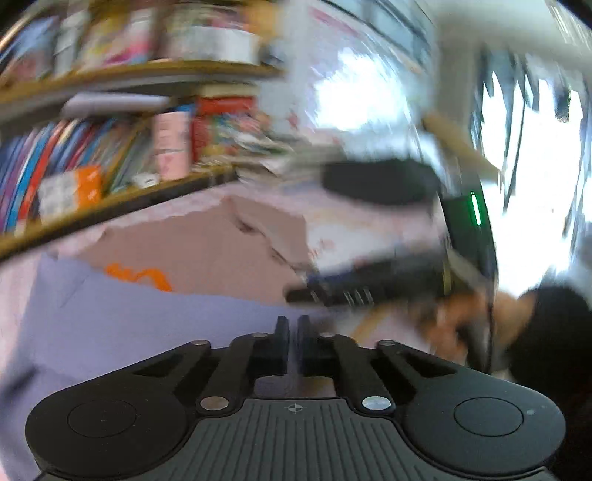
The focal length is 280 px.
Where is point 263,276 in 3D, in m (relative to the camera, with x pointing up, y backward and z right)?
(-0.026, -0.343, -0.040)

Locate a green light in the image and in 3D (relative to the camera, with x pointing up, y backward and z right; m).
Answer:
(476, 209), at (0.032, -0.161, 0.125)

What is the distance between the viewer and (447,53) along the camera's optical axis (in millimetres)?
2117

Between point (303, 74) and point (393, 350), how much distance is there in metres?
1.408

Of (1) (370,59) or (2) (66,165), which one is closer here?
(2) (66,165)

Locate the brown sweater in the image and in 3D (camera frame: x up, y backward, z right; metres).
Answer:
(222,244), at (0.017, -0.413, -0.113)

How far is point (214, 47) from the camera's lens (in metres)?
0.515

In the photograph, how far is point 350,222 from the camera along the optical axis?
501 millimetres

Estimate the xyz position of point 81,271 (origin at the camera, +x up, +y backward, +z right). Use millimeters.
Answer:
(-22, -299, -300)

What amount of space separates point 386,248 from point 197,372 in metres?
0.385

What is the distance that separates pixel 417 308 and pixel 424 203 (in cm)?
40.2

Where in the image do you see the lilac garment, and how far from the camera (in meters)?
[130, 326], 0.233 meters

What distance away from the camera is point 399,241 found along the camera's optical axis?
1.457 feet

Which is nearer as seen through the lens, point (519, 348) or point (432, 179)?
point (519, 348)

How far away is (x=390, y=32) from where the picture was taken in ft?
4.923

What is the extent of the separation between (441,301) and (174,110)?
2.451ft

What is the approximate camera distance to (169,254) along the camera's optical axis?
0.377m

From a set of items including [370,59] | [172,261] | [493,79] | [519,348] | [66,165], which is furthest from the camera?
[493,79]

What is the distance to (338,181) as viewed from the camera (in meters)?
0.639

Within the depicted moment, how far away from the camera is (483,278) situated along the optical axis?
0.163 m
